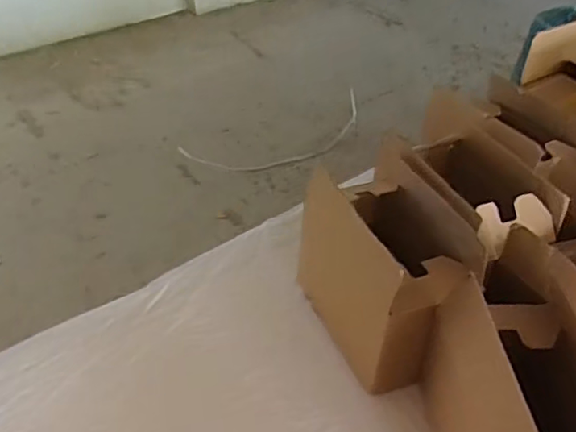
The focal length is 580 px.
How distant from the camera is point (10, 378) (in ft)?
2.621

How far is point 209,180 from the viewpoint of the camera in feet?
7.695

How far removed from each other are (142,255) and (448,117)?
1.351 m

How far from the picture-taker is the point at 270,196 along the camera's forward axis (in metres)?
2.256

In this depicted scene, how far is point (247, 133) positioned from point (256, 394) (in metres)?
1.957

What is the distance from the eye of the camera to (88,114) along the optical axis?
9.171 feet

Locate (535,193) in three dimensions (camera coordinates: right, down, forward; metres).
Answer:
(0.327, -0.029, 0.772)

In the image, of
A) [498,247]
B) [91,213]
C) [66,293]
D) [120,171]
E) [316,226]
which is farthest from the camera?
[120,171]

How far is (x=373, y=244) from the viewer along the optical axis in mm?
662

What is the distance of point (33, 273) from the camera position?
6.470ft

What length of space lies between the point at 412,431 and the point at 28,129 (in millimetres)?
2463

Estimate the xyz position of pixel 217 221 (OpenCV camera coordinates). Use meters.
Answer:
(-0.250, 0.019, 2.085)

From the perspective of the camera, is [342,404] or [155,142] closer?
[342,404]

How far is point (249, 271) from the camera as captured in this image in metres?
0.922

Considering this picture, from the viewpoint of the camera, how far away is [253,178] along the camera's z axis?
236.5 cm

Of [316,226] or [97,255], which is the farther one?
[97,255]

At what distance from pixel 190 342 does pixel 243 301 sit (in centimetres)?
10.2

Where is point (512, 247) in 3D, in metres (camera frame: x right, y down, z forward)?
(0.272, 0.038, 0.708)

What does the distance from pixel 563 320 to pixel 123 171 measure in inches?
80.32

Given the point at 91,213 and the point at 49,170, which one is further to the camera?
the point at 49,170

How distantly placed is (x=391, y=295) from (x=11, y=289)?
1.645 m

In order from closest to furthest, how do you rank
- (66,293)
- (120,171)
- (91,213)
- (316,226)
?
(316,226), (66,293), (91,213), (120,171)

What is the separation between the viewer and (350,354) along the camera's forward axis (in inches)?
30.90
